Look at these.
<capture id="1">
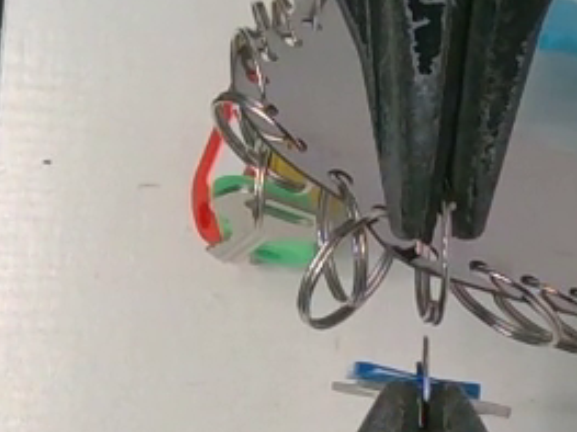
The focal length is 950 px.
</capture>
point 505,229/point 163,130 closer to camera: point 505,229
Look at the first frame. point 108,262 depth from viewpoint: 10 in
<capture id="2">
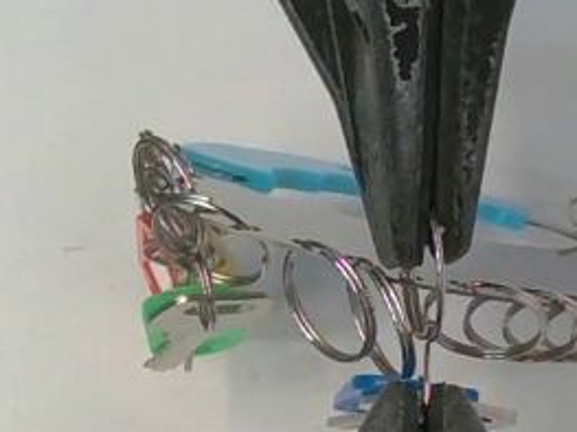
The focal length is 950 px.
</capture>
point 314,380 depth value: 11 in
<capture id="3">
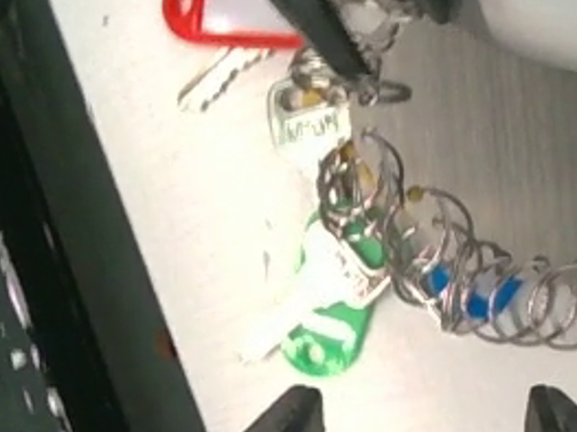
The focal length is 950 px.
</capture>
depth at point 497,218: 9 in
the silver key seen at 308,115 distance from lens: 10 in
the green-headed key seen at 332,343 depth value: 10 in
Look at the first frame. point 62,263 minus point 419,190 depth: 5 in
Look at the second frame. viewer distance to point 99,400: 11 in
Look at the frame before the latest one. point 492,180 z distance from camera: 12 in
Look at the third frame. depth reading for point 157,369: 11 in
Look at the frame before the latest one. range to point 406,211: 5 in
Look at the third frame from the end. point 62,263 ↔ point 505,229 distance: 5 in
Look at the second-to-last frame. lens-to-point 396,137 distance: 5 in
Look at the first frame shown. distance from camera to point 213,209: 10 in
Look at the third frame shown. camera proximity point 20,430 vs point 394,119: point 394,119
